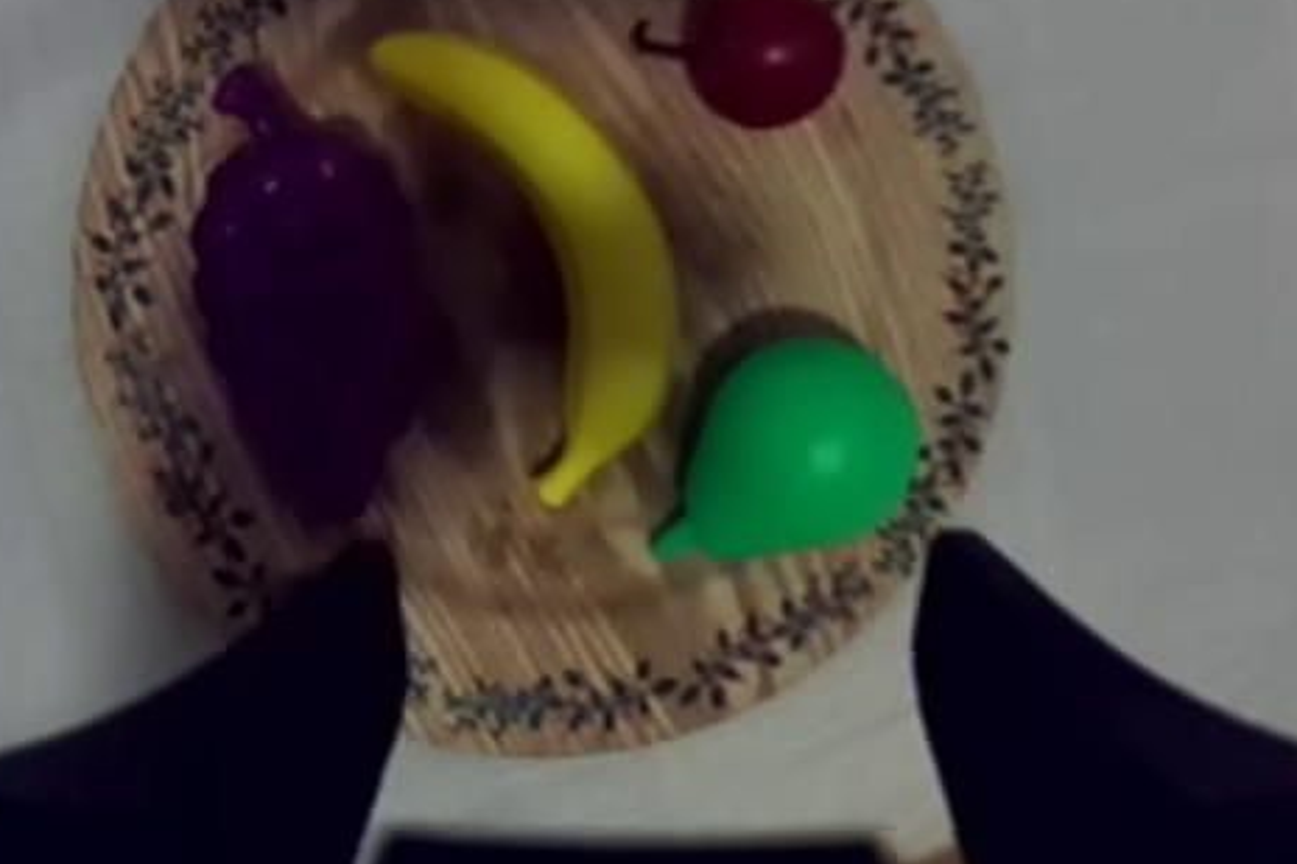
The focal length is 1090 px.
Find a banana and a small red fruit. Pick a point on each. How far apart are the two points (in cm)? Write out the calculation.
Banana: pixel (448, 71), depth ≈ 29.2 cm
Small red fruit: pixel (761, 34), depth ≈ 30.3 cm
Gap in the image plane ≈ 8.9 cm
Depth gap = 30.3 − 29.2 = 1.1 cm
Total distance = √(gap in the image plane² + depth gap²) = √(8.9² + 1.1²) = 9.0 cm
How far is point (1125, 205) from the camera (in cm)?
39.5
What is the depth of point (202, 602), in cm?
30.2
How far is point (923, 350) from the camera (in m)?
0.366
